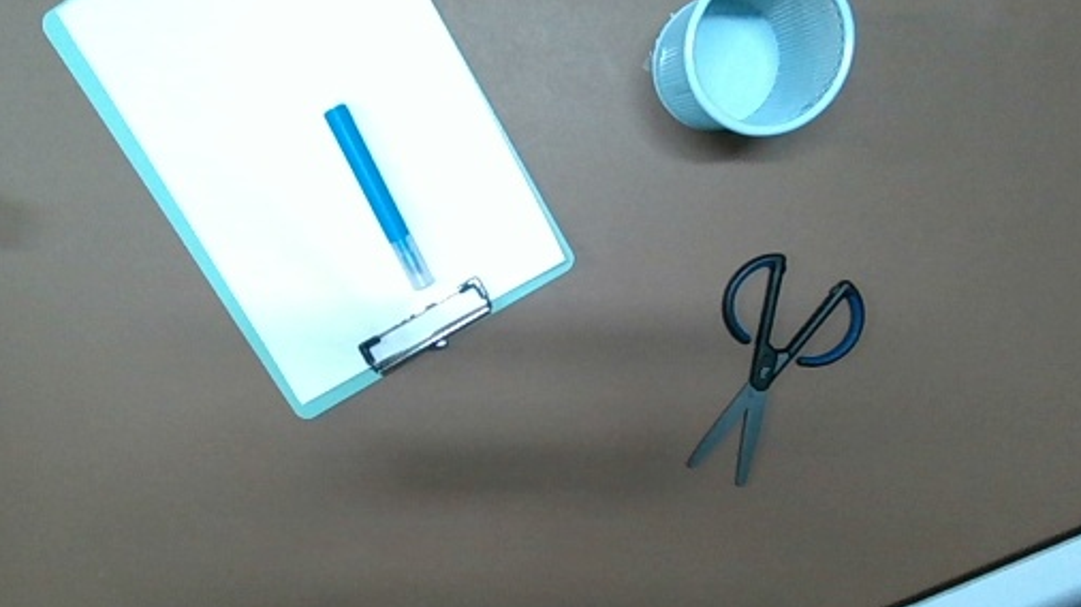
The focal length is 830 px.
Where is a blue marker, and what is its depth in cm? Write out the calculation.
Position in the image: (342, 127)
Endpoints: (334, 107), (424, 287)
Size in pixels = sqrt((424 - 334)**2 + (287 - 107)**2) = 201 px
Real size ~ 12.8 cm
Depth = focal length * real size / size in pixels = 830 * 12.8 / 201 = 52.9 cm
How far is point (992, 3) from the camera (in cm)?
51.4
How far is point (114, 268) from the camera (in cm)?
56.0
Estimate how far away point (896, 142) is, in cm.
53.5
